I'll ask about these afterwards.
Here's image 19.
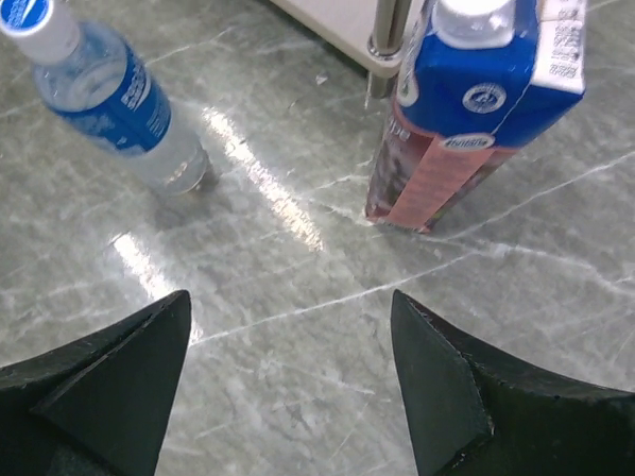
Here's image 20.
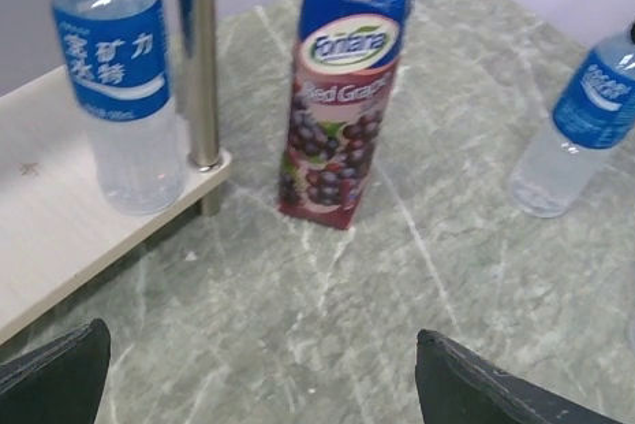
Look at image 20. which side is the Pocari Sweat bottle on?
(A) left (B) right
A

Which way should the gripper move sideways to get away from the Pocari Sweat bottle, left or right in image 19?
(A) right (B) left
A

